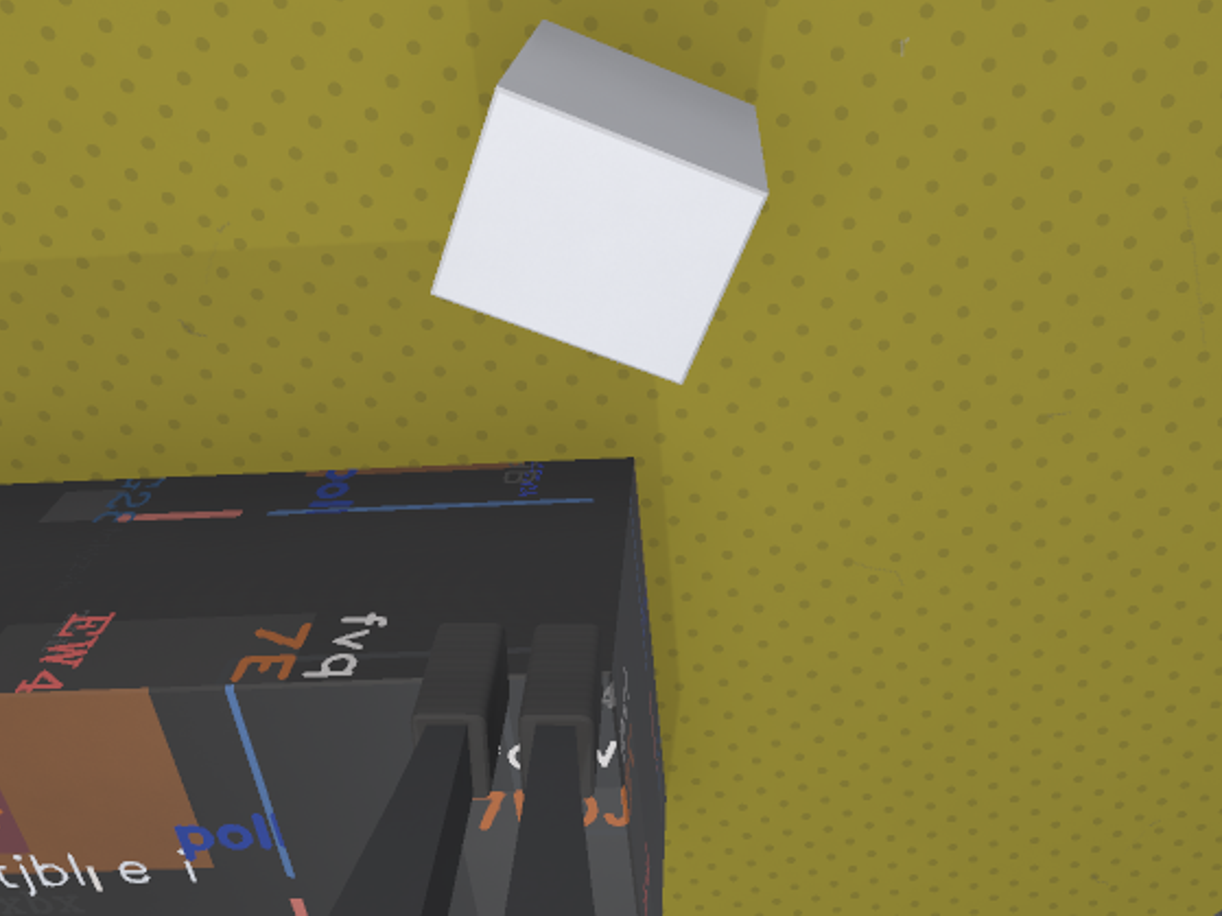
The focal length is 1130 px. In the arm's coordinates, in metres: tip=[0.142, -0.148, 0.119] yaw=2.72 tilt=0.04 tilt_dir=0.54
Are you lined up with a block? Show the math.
Block: pixel (606, 204)
Spot straight below the gripper: (602, 275)
Gap right in the image ≈ 0.007 m
Gap up in the image ≈ 0.045 m
Image right, in the arm's axes = (cos(yaw), sin(yaw)) = (cos(2.72), sin(2.72)) = (-0.912, 0.409)
Image up, in the arm's axes = (-sin(yaw), cos(yaw)) = (-0.409, -0.912)
Move = gap right × image right + gap up × image up = 0.007 × (-0.912, 0.409) + 0.045 × (-0.409, -0.912) = (-0.025, -0.038) m
Goal = tip + move = (0.142, -0.148) + (-0.025, -0.038) = (0.117, -0.186) m
Length of the move = √((-0.025)² + (-0.038)²) = 0.045 m
Lined up (within 0.02 m)? 0.045 ≥ 0.02, so no
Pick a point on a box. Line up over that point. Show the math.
Box: pixel (291, 678)
Spot straight below the gripper: (602, 275)
Gap right in the image ≈ -0.065 m
Gap up in the image ≈ -0.063 m
Image right, in the arm's axes = (cos(yaw), sin(yaw)) = (cos(2.72), sin(2.72)) = (-0.912, 0.409)
Image up, in the arm's axes = (-sin(yaw), cos(yaw)) = (-0.409, -0.912)
Move = gap right × image right + gap up × image up = -0.065 × (-0.912, 0.409) + (-0.063) × (-0.409, -0.912) = (0.085, 0.031) m
Goal = tip + move = (0.142, -0.148) + (0.085, 0.031) = (0.227, -0.117) m
Length of the move = √(0.085² + 0.031²) = 0.090 m
Lined up already (within 0.02 m)? 0.090 ≥ 0.02, so no
